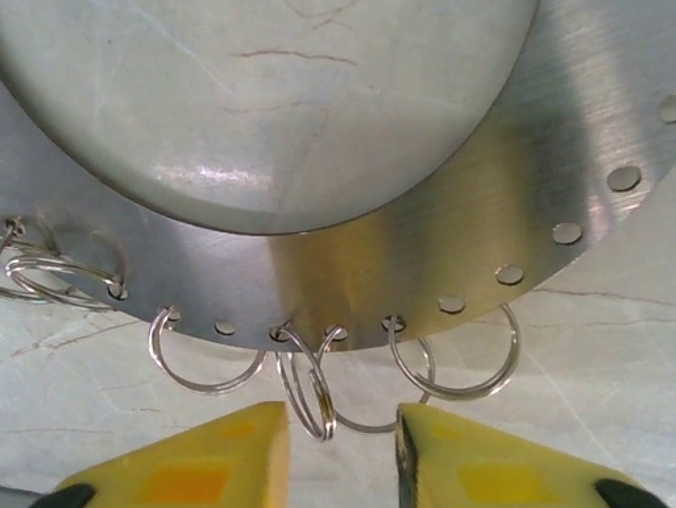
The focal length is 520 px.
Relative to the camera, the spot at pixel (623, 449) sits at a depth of 0.110 meters.
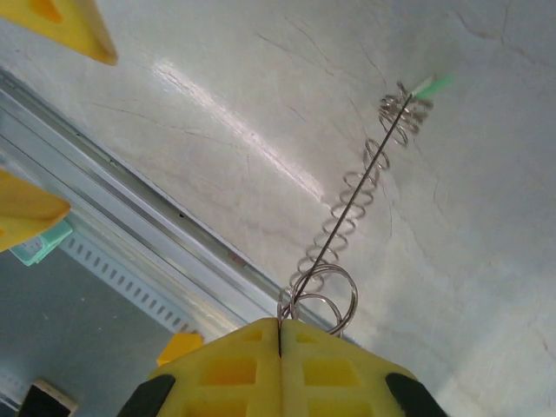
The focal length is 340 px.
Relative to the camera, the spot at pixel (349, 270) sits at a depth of 0.288 meters.
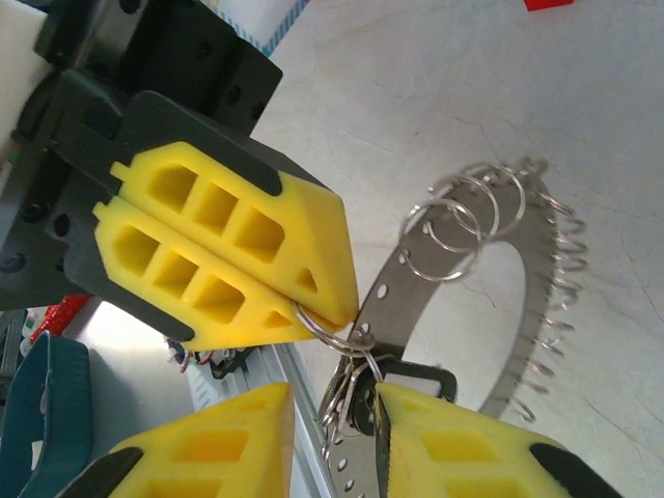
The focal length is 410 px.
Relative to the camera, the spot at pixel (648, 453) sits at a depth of 0.187 meters.
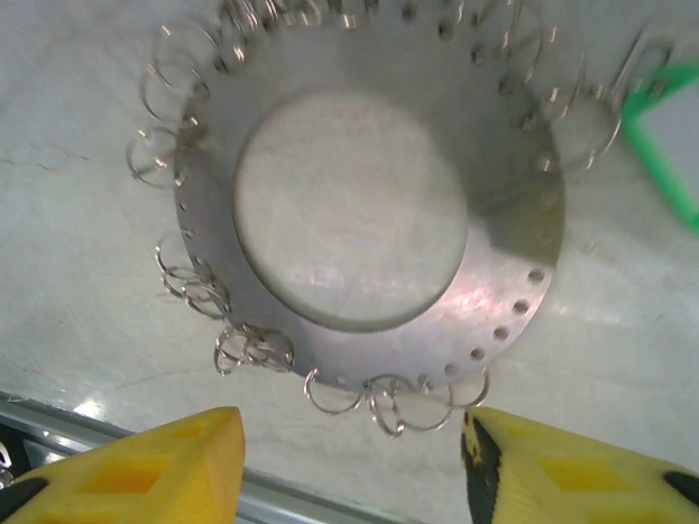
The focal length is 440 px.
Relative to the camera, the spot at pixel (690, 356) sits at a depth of 0.131 meters.
